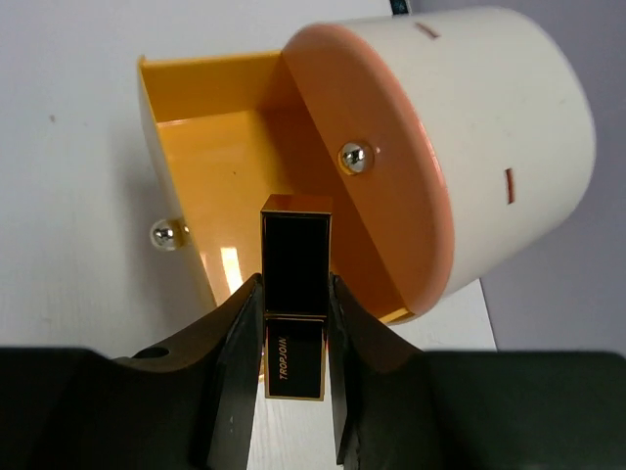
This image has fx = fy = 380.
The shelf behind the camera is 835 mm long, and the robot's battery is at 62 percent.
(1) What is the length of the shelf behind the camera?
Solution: 835 mm
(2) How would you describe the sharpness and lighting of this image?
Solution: Slightly soft, with dim indoor lighting
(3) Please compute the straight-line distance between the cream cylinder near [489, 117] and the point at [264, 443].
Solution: 342 millimeters.
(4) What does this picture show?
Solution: A dark gripper holds a small black and gold box-shaped item above an open drawer with an orange-yellow interior, part of a rounded cream unit with silver knobs.
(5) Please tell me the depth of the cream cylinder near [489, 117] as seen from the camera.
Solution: 230 millimeters.
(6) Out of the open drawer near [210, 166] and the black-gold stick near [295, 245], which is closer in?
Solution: The black-gold stick.
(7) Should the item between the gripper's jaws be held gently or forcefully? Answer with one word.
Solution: Gently
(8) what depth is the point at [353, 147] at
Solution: 243 millimeters.
